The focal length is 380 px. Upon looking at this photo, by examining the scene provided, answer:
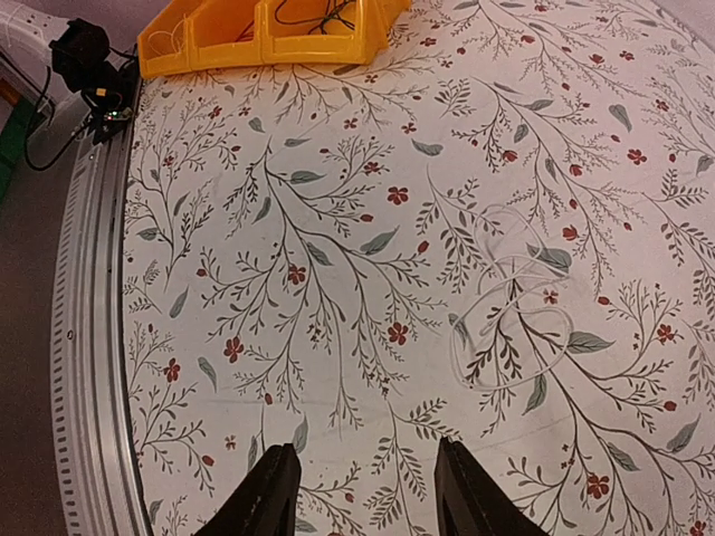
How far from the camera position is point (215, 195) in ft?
1.102

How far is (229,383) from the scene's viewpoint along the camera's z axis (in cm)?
25.8

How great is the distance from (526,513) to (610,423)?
0.240 ft

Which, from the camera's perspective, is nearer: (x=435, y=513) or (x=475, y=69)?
(x=435, y=513)

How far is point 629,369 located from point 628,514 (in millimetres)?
93

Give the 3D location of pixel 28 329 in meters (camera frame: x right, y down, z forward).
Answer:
(-0.423, 0.082, 0.355)

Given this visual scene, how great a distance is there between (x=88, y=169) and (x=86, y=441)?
372mm

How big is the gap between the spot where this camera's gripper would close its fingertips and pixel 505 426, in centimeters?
14.4

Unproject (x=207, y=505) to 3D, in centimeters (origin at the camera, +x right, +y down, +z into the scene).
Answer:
(-11.1, 17.5, 22.5)

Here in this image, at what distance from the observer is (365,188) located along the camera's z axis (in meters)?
0.292

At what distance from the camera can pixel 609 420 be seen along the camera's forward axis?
18.3 cm

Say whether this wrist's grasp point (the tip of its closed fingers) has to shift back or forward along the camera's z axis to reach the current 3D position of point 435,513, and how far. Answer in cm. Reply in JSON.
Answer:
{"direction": "forward", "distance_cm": 9.8}

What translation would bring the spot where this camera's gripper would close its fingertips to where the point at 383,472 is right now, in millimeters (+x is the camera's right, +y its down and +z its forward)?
(14, 74, 116)

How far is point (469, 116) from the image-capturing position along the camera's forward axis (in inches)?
11.59

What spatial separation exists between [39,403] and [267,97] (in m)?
0.432

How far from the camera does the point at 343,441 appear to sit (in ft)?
0.732

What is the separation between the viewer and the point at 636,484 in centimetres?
16.1

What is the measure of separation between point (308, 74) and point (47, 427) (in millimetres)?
482

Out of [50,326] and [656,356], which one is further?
[50,326]

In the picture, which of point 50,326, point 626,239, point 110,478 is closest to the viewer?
point 626,239

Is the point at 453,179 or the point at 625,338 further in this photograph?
the point at 453,179

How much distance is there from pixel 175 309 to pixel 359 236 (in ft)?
0.551

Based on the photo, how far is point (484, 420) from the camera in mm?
206

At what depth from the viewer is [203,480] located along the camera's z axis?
23.3 centimetres

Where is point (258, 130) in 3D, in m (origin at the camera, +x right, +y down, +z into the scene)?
(-0.100, -0.136, 0.356)

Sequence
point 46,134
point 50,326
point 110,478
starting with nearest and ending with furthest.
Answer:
point 110,478 → point 50,326 → point 46,134

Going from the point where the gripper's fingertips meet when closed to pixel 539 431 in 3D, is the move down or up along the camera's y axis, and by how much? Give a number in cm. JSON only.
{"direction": "down", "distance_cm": 4.6}
